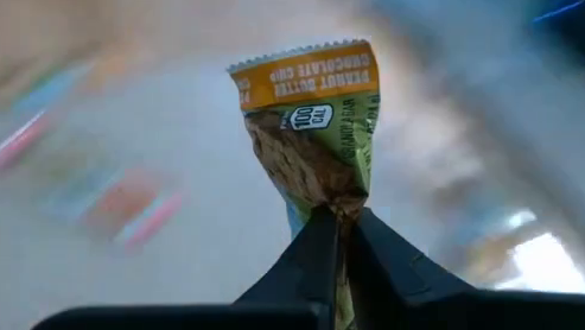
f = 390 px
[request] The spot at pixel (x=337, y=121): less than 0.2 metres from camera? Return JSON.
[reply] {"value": true}
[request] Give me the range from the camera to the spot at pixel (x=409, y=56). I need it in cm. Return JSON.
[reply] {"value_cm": 50.7}
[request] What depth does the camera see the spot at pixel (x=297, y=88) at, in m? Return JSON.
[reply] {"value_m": 0.097}
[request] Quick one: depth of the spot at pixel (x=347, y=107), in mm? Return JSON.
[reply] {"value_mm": 97}
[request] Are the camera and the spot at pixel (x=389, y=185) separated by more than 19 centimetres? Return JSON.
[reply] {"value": true}
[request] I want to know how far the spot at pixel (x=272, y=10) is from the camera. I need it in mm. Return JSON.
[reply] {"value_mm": 485}
